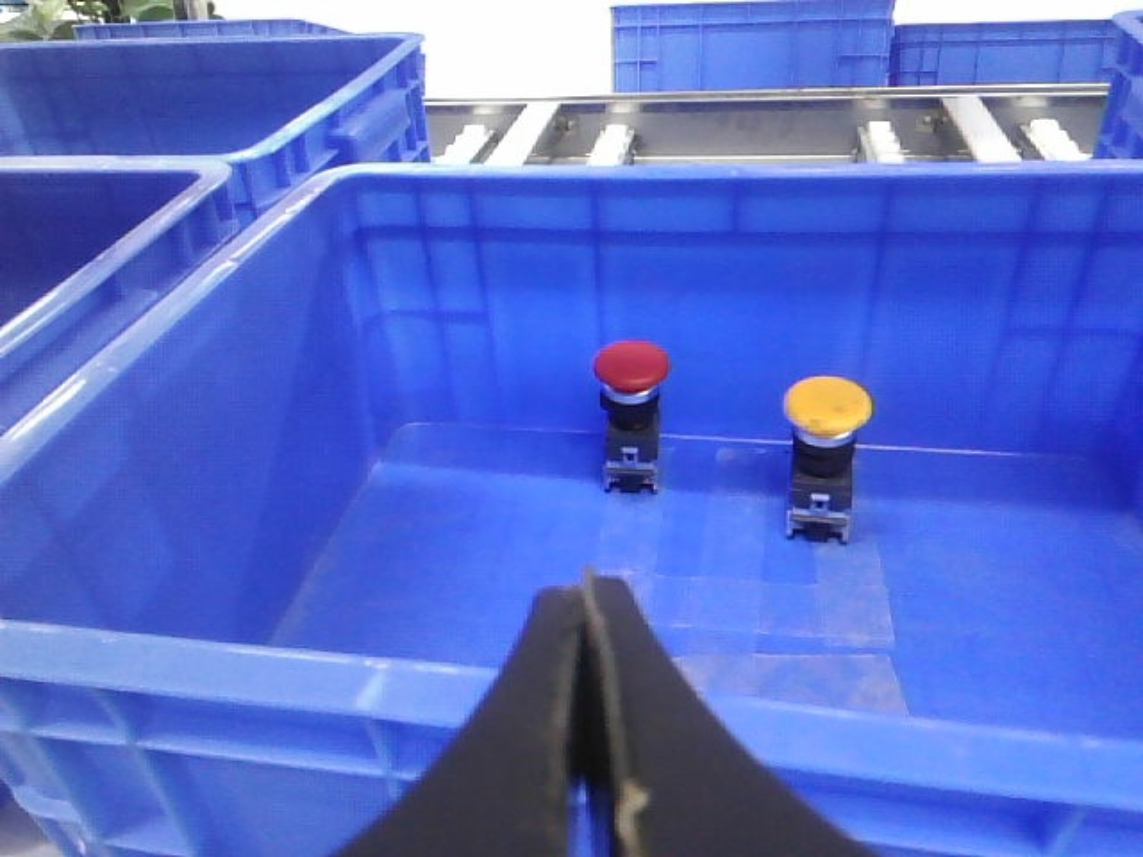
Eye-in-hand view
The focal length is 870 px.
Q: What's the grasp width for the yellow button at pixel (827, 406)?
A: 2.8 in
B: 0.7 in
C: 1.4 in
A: C
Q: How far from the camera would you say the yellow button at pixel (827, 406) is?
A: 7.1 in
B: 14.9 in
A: B
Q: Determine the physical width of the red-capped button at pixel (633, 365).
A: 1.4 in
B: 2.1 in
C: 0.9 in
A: A
